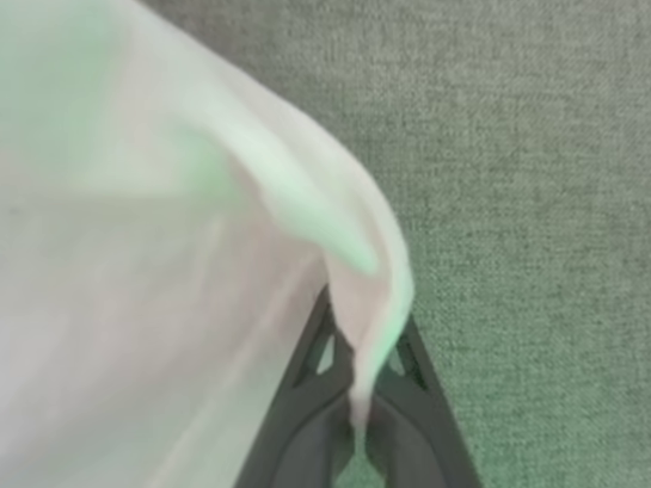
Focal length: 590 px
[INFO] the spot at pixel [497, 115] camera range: 5.4 inches.
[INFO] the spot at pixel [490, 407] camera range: 5.4 inches.
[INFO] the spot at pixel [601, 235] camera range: 5.6 inches.
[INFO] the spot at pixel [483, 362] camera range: 5.4 inches.
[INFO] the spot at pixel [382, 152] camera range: 5.2 inches.
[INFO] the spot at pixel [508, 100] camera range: 5.5 inches.
